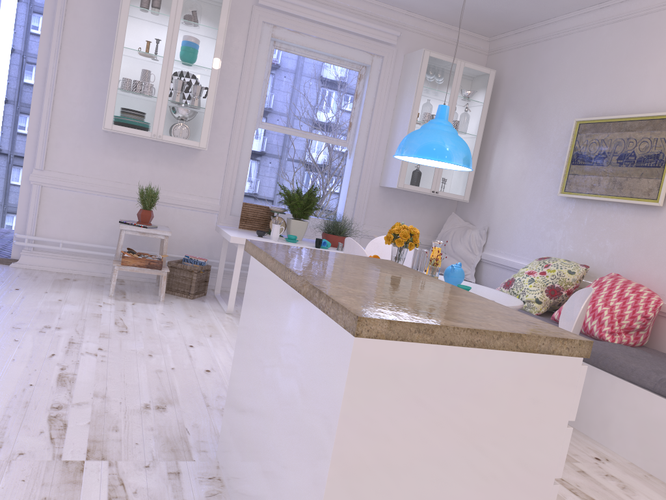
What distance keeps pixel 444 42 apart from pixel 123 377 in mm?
4582

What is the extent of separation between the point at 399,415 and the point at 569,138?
4134 mm

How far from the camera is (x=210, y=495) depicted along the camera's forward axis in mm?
1969

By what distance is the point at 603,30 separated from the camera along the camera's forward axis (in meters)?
4.58

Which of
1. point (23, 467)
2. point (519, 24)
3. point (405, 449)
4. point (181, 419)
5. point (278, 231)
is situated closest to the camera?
point (405, 449)

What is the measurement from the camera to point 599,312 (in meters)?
3.65

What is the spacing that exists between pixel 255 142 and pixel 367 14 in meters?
3.56

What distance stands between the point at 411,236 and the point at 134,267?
2.12m

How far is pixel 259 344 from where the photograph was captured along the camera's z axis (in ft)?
6.23

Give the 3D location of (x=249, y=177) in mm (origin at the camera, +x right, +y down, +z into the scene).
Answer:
(-1265, -1098, 8732)

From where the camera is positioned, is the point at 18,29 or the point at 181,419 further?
the point at 18,29

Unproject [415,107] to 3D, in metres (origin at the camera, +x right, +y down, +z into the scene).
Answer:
(0.77, -1.34, 5.40)

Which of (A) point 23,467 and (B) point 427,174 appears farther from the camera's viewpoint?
(B) point 427,174

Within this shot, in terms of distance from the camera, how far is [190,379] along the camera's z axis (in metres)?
2.99

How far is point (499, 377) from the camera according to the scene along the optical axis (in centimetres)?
136

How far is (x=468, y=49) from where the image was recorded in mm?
5939

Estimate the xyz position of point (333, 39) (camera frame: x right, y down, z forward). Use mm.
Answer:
(9, -1985, 5442)

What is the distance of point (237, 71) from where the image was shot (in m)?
5.19

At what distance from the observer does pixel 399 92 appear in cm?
570

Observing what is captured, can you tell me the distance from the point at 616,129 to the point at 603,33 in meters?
0.90

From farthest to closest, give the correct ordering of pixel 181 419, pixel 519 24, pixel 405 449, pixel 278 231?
pixel 519 24
pixel 278 231
pixel 181 419
pixel 405 449

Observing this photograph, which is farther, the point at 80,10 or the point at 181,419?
the point at 80,10

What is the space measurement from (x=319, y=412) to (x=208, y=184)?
4.19m
